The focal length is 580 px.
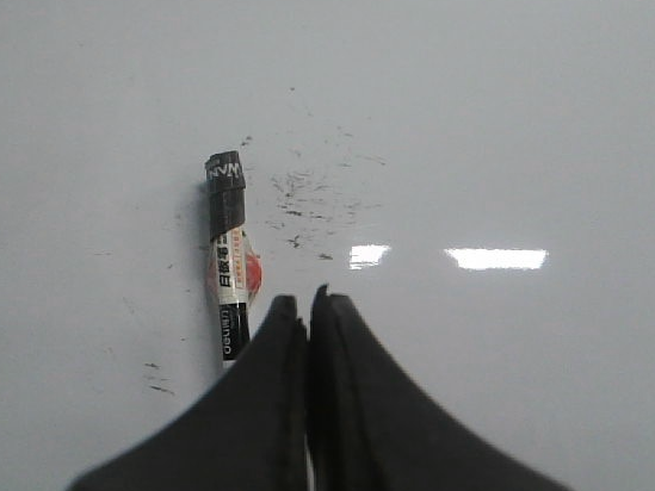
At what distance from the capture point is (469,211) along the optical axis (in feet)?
1.115

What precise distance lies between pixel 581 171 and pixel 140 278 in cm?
26.1

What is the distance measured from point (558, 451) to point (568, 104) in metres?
0.196

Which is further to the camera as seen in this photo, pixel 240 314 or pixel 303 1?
pixel 303 1

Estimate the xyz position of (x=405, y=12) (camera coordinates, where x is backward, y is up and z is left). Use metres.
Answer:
(-0.345, 0.140, -0.047)

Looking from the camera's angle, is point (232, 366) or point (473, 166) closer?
point (232, 366)

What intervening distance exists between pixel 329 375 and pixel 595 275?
288 millimetres

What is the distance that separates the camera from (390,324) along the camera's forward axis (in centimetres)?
33.4

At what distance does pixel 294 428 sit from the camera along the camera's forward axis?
0.238 ft

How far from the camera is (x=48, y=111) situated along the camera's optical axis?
33.4 cm

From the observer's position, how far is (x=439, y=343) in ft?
1.096

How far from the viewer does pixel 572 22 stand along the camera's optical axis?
0.348 m

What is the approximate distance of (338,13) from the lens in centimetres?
34.4

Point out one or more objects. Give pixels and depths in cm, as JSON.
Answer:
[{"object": "black marker", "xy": [228, 259], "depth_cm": 30.5}, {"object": "board", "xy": [529, 123], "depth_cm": 34.4}]

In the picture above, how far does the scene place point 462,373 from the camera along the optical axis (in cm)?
33.3

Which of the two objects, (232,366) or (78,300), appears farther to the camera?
(78,300)

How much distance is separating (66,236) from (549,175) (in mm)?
279

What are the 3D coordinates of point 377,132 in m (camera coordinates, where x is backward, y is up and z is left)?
(-0.341, 0.066, -0.030)
